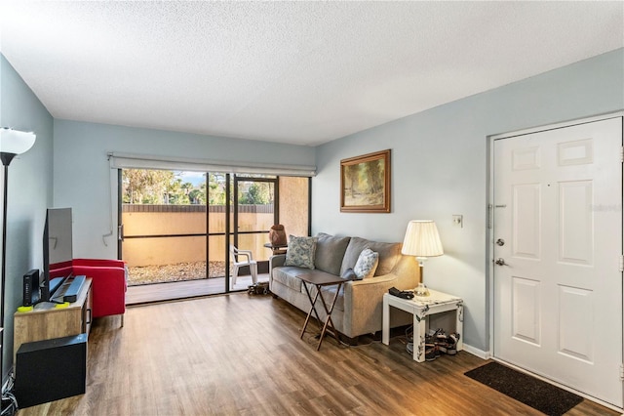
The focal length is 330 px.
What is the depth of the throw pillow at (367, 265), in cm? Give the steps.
Endpoints: (371, 249), (358, 279)
True size ≈ 35.4 cm
Size in pixels = √((371 - 358)² + (279 - 249)²) = 33 px
Depth = focal length × true size / size in pixels = 330 × 35.4 / 33 = 354.0 cm
